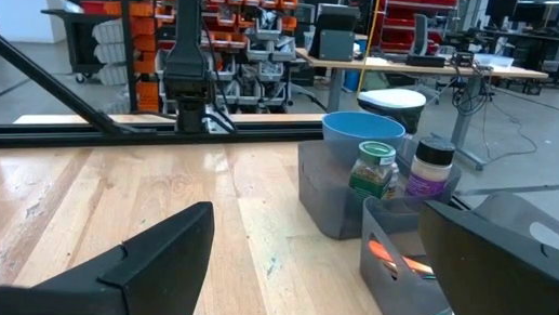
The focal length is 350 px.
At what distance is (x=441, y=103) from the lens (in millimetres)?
4388

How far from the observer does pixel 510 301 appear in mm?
69

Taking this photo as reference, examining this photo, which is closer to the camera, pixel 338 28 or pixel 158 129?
pixel 158 129

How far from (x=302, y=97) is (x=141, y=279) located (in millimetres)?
4152

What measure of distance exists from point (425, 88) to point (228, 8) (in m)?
3.401

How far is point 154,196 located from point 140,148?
0.586 feet

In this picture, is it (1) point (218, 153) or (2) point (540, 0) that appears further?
(2) point (540, 0)

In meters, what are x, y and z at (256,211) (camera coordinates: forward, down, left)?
(0.484, 0.075, 0.032)

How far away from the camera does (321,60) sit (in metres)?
2.278

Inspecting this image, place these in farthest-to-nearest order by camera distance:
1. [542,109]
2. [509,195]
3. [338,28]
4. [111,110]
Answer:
[542,109], [111,110], [338,28], [509,195]

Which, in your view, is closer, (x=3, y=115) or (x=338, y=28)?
(x=338, y=28)

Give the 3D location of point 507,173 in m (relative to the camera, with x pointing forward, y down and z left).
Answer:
(2.704, 0.127, -1.785)

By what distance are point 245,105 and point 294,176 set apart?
6.026ft

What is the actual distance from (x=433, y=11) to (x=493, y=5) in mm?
798

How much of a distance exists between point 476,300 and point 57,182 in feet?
1.882

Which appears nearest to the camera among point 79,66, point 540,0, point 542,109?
point 79,66

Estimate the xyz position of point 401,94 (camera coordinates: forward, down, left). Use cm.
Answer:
(231.5, -41.8, -81.3)

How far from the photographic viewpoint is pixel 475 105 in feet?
9.018

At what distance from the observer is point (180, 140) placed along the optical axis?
2.200ft

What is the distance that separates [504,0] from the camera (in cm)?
457.8

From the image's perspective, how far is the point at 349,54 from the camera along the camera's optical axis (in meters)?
2.309

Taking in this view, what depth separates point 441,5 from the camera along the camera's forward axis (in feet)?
15.486

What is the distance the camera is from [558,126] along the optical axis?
154.27 inches
